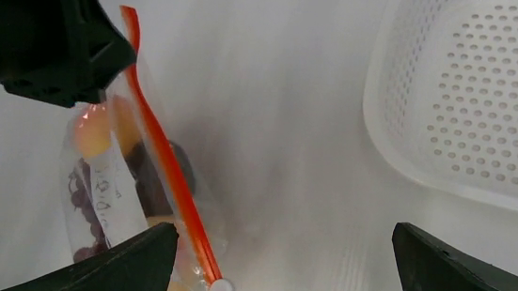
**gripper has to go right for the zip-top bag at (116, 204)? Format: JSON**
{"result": false}

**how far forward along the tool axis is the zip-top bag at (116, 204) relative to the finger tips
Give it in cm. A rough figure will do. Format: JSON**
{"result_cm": 8}

